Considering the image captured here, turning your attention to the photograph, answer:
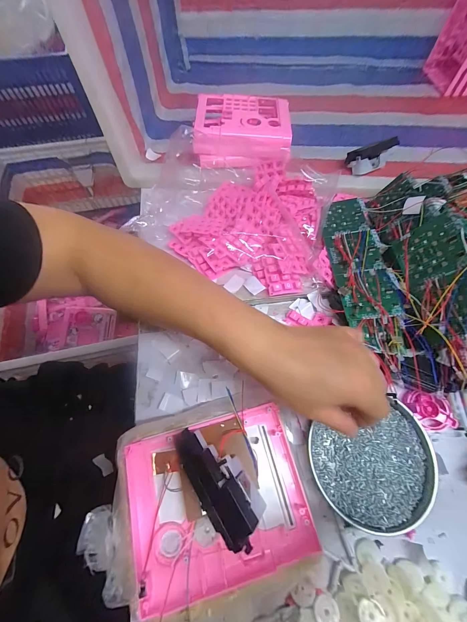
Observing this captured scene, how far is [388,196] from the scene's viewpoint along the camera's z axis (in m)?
0.394

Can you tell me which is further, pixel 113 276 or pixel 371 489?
pixel 371 489

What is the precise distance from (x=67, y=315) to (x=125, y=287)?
30.00 inches

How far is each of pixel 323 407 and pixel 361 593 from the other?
0.197m

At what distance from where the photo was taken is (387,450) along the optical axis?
0.291 m

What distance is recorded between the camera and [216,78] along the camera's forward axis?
2.093 ft

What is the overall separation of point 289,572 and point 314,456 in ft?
0.331

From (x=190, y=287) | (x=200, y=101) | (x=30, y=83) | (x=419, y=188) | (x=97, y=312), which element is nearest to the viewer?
(x=190, y=287)

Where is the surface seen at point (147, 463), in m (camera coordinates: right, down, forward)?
(-0.090, 0.159, 0.267)

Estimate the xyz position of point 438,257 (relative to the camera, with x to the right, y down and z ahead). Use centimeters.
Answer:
(24.5, -6.4, 30.7)

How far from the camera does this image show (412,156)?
0.468 m

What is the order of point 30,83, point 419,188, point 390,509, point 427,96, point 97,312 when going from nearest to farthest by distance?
point 390,509, point 419,188, point 427,96, point 97,312, point 30,83

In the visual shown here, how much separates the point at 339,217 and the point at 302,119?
0.894 feet

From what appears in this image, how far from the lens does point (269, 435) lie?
0.280 meters

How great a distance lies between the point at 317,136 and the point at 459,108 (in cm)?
35.4

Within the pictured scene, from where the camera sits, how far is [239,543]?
20.9 cm

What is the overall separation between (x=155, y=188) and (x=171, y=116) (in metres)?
0.213

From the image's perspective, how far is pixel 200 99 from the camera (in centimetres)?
47.8

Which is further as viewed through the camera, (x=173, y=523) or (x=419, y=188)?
(x=419, y=188)

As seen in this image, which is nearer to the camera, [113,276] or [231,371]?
[113,276]

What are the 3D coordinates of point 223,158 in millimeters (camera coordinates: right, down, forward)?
(-18, -268, 449)

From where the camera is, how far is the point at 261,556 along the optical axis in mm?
231

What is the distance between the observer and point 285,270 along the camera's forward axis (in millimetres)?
353
